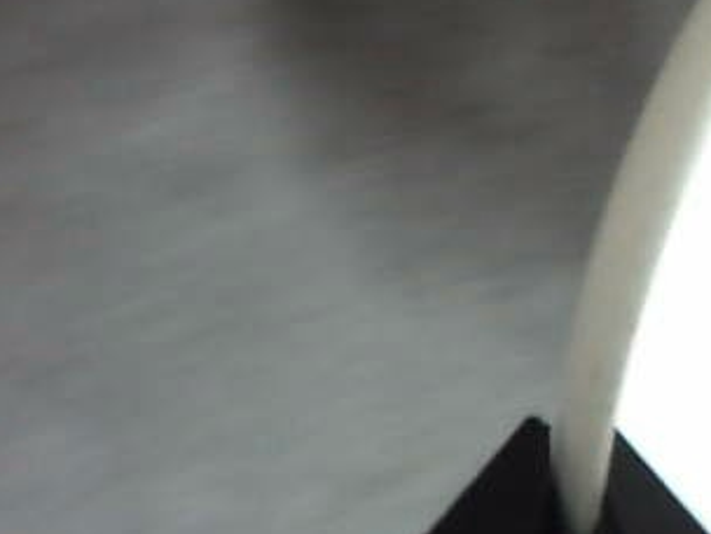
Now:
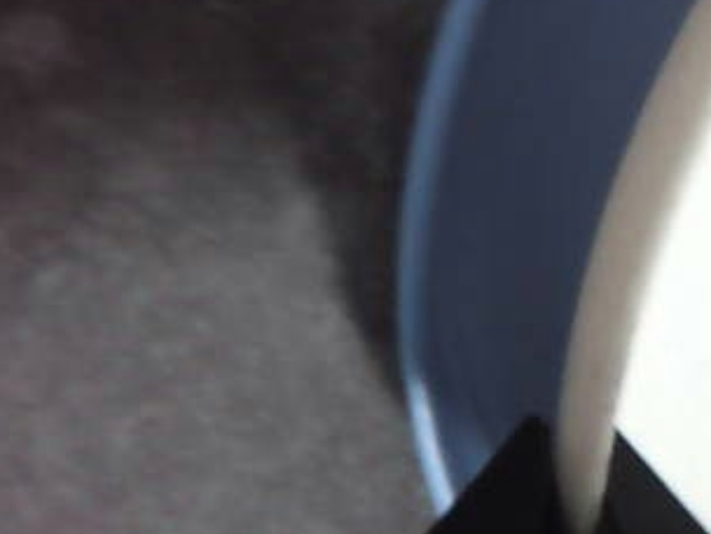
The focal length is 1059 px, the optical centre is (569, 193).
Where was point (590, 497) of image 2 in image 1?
on the gripper
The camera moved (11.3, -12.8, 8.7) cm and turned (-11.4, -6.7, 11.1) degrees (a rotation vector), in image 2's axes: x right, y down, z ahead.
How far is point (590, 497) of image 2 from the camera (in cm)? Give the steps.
Same point in image 1: it moves with the camera, so can't triangulate
Depth by eye ≈ 9.7 cm
